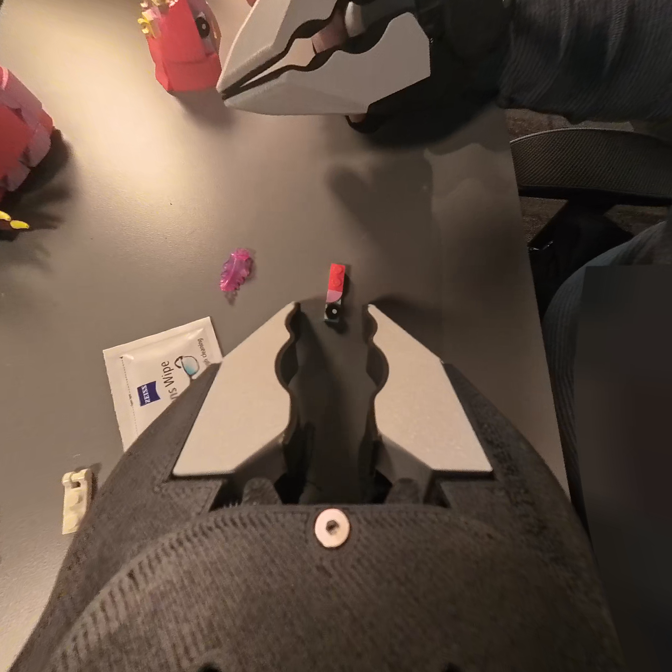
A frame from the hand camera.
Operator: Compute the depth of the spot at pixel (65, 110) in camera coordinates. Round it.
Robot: Depth: 17 centimetres.
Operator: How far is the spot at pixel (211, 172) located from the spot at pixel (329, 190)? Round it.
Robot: About 7 centimetres apart.
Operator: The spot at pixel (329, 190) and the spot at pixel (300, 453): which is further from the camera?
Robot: The spot at pixel (329, 190) is the more distant one.
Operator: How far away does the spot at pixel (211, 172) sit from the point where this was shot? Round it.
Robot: 17 centimetres from the camera.
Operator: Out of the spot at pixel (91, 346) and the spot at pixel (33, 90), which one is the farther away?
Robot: The spot at pixel (33, 90), it's more distant.
